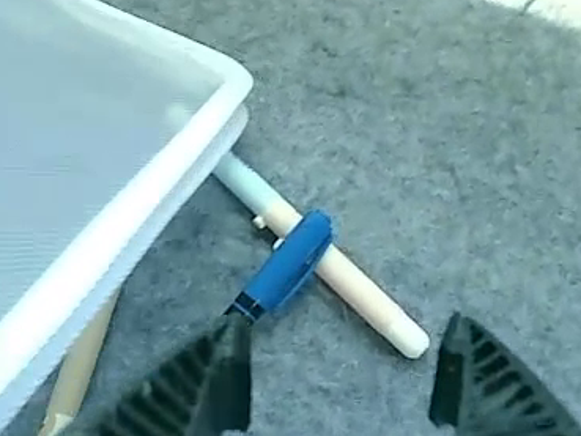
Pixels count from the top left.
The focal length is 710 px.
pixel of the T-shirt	not in the image
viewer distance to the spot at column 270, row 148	0.296 m
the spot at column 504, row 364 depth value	0.113 m
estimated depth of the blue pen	0.255 m
